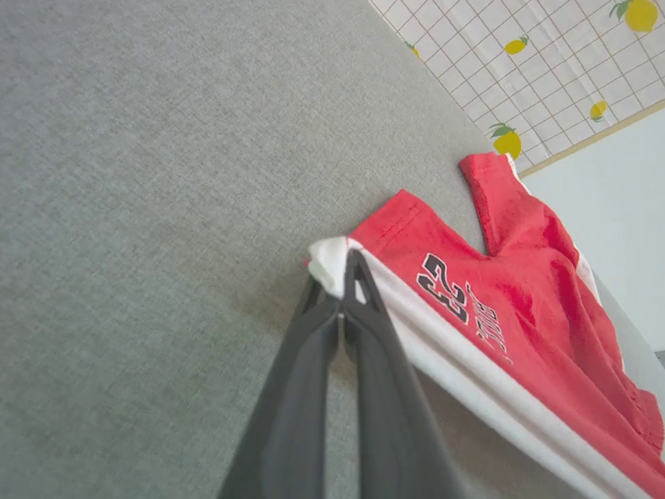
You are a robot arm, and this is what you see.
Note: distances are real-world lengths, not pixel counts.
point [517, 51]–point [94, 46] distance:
34.0in
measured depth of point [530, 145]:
34.3in
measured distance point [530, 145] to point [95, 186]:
38.7in
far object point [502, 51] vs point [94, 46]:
point [502, 51]
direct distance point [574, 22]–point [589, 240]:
31.3in
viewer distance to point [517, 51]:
29.3in
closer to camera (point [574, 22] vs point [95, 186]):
point [95, 186]
